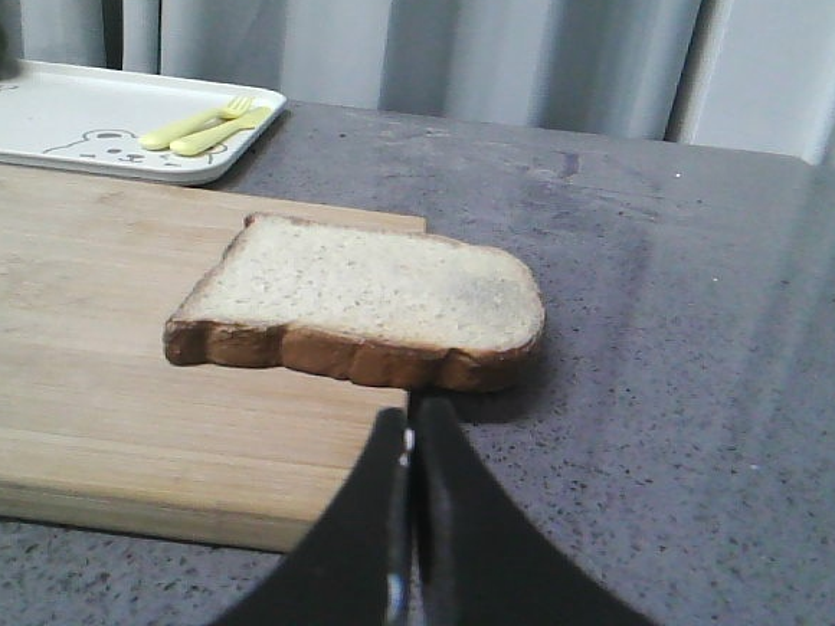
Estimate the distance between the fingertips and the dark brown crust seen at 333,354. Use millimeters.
141 mm
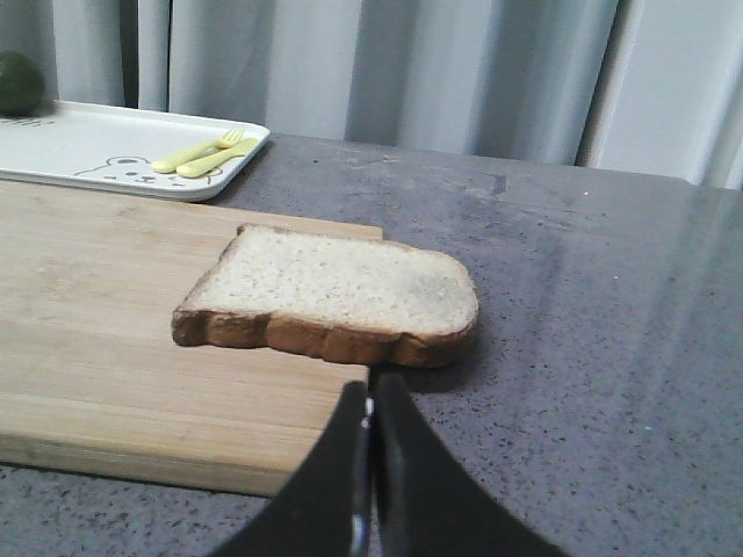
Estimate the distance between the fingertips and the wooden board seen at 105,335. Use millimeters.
185 mm
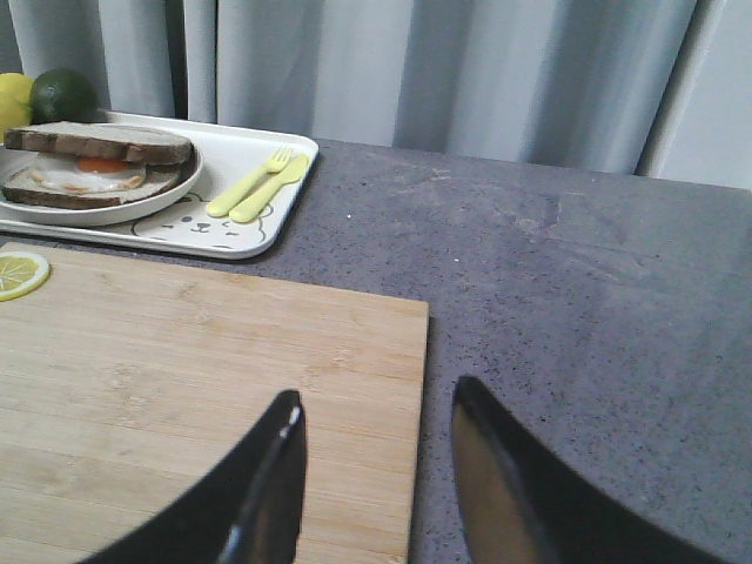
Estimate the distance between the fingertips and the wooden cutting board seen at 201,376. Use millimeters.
256 mm
